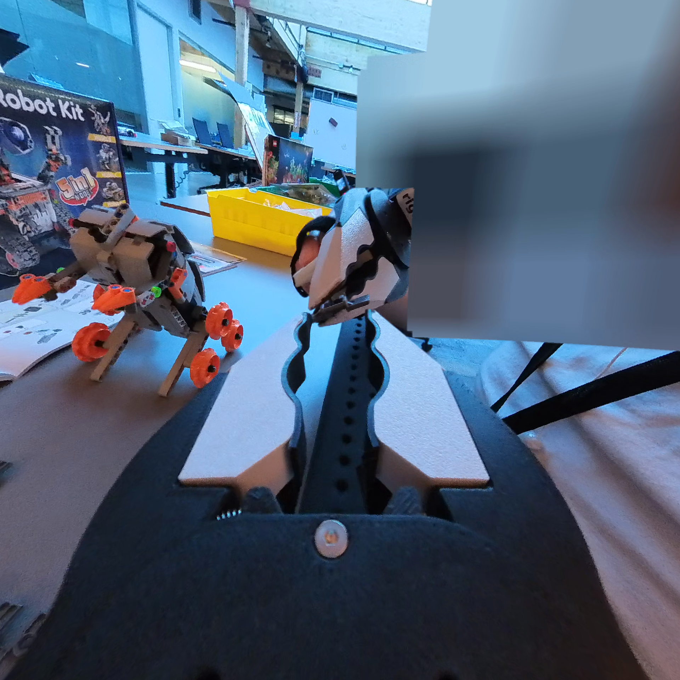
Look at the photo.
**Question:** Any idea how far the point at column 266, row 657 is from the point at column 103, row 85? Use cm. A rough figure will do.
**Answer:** 684 cm

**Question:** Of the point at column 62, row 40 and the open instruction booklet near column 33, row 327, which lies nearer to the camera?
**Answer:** The open instruction booklet near column 33, row 327

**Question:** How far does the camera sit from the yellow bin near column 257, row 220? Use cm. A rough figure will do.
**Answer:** 66 cm

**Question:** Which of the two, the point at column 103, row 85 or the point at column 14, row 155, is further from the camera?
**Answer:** The point at column 103, row 85

